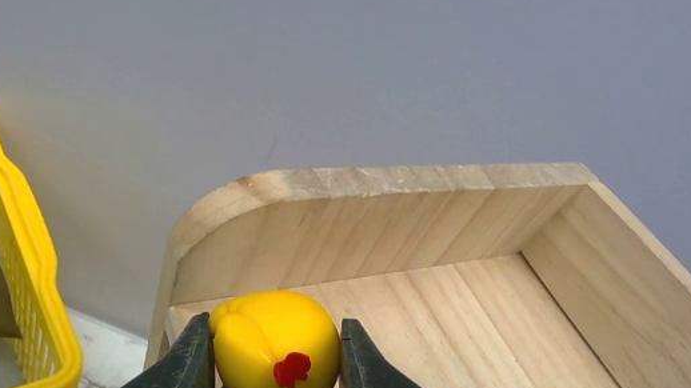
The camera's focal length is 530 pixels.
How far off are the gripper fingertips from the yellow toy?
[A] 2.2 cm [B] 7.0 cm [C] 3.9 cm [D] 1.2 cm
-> A
